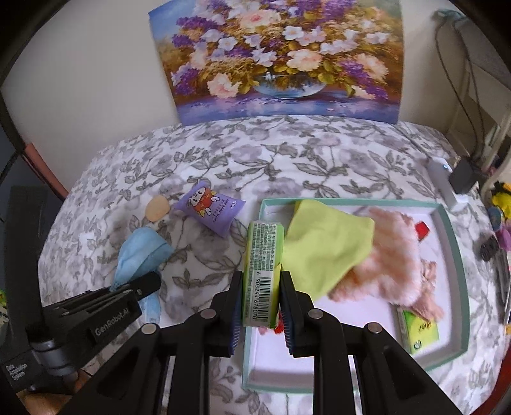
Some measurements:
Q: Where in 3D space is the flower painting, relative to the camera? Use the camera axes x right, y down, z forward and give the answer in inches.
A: (1.7, -14.4, 12.7)
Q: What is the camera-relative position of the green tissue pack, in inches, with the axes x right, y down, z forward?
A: (0.1, 1.0, 4.3)
